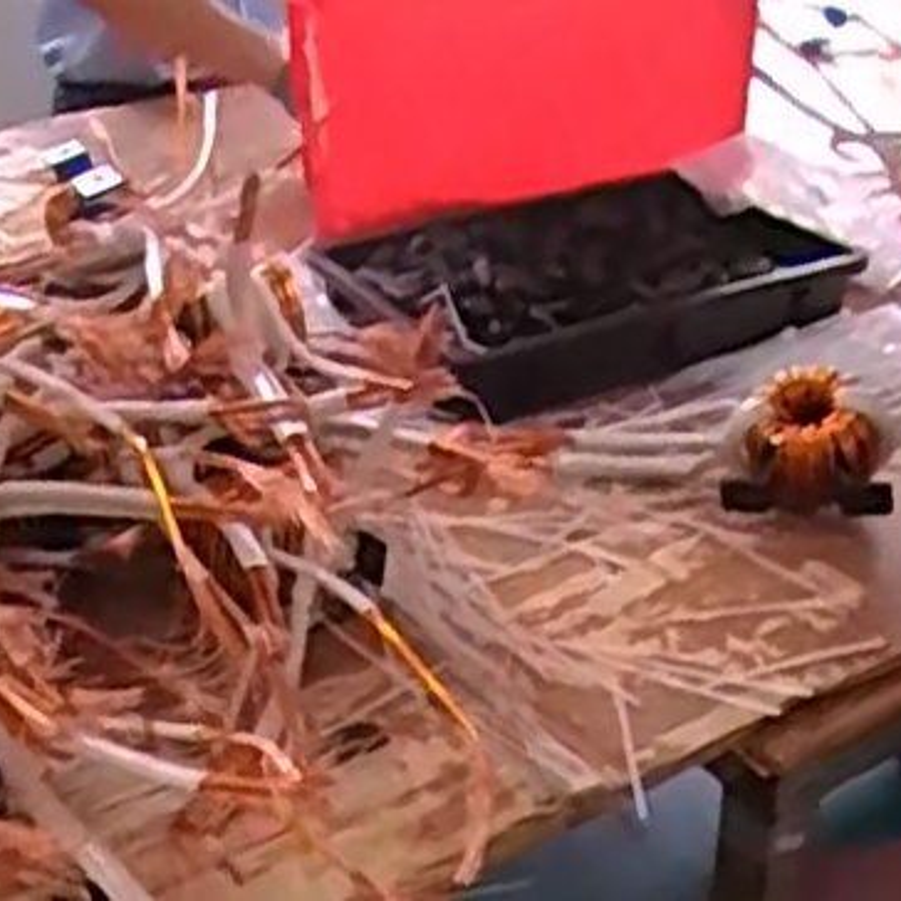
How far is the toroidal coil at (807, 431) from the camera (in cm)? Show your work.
Endpoints: (726, 440), (894, 440)
Actual size ≈ 10.7 cm
Size in pixels = 894 − 726 = 168 px
Focal length ≈ 1560 px
Depth = focal length × actual size ÷ size in pixels = 1560 × 10.7 ÷ 168 = 99.4 cm
